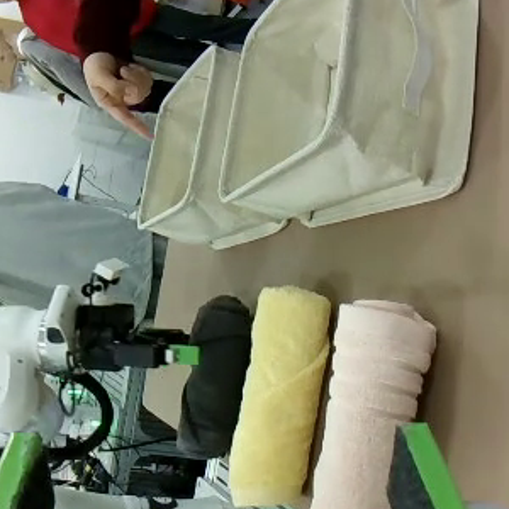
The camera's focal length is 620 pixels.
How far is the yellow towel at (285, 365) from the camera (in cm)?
61.7
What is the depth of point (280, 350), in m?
0.598
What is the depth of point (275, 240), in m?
0.807
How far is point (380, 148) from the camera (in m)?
0.451
